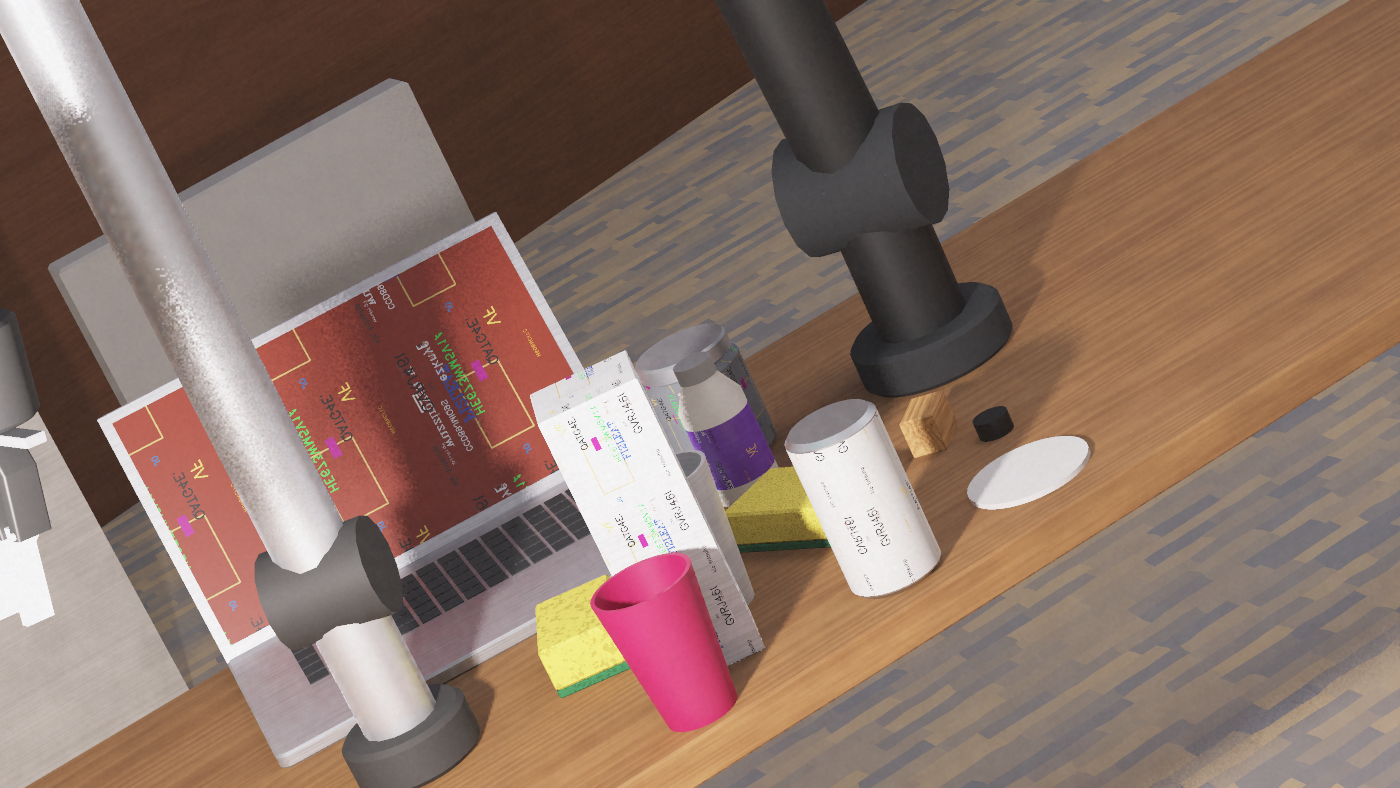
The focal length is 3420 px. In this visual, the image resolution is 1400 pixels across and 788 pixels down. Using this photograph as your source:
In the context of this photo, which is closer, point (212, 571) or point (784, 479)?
point (784, 479)

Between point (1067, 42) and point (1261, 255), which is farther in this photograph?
point (1067, 42)

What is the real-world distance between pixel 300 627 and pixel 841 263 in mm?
2702

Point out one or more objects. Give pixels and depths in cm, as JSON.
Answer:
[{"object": "box", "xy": [637, 487], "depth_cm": 224.9}, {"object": "laptop", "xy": [396, 453], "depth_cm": 271.4}]

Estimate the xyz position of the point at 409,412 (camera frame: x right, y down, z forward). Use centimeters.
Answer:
(-23.1, 1.5, 272.2)

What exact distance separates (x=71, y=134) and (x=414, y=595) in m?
0.569

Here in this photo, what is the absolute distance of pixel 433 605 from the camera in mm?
2591

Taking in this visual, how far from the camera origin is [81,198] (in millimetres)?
5273

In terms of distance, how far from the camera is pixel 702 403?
252.0 centimetres

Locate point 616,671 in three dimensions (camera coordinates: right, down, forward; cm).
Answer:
(-5.8, 19.1, 236.0)

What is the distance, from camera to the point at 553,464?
272.1 centimetres

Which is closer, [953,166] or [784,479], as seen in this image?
[784,479]

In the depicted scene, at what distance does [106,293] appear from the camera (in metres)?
3.951

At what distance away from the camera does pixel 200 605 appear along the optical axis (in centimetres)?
268.1

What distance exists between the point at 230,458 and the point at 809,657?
0.406 metres

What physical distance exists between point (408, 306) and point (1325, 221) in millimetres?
726

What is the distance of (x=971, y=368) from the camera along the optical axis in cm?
258.7

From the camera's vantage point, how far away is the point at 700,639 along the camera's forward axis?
7.246 ft
